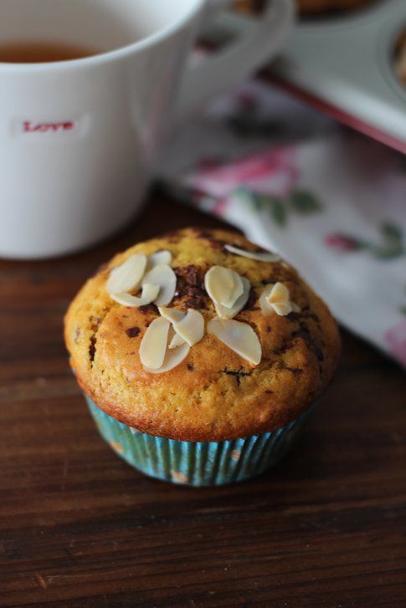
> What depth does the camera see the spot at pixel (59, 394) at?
Looks like 34.3 centimetres.
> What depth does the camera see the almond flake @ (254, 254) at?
Looks like 32.7 centimetres.
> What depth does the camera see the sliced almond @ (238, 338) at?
Looks like 30.2 centimetres.
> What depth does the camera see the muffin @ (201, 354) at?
Looks like 29.9 centimetres.
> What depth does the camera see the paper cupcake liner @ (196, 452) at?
Looks like 30.5 centimetres.
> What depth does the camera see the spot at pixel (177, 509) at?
Looks like 31.6 centimetres.
